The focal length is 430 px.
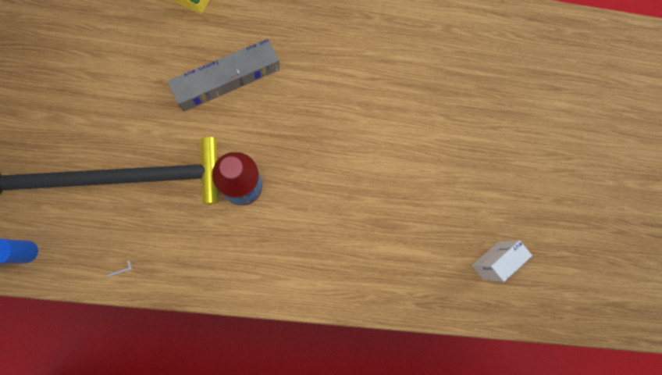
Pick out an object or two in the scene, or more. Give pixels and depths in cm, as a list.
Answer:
- bottle [237,178]: 60.1 cm
- hammer [126,175]: 69.8 cm
- box [224,75]: 72.6 cm

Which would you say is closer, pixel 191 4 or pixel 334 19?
pixel 191 4

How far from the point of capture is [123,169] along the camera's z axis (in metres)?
0.704

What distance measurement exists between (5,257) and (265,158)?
405 millimetres

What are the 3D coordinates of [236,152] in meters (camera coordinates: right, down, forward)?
(-0.138, -0.051, 0.633)

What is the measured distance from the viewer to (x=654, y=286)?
791mm

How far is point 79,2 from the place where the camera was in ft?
2.498

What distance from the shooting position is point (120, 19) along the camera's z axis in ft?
2.509

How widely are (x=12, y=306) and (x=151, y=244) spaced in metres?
1.046

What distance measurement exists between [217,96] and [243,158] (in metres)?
0.195

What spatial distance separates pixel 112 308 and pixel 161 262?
0.888 metres

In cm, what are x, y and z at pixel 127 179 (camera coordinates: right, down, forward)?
(-33.0, -1.3, 70.0)

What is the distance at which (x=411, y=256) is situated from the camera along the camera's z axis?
0.752 m

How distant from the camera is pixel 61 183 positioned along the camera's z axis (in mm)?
688

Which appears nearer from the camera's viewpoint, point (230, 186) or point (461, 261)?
point (230, 186)

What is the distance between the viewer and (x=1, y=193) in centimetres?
69.1

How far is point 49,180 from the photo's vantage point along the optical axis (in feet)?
2.247

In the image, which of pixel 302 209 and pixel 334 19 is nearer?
pixel 302 209
